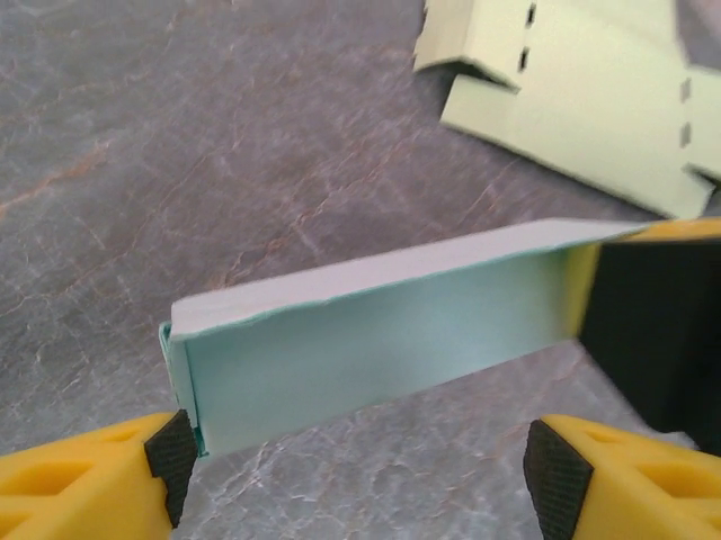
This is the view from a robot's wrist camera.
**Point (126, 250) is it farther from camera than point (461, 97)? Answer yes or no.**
no

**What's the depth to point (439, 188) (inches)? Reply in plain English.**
It's about 11.6 inches away.

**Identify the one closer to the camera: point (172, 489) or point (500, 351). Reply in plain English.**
Point (172, 489) is nearer the lens.

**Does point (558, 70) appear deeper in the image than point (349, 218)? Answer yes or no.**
yes

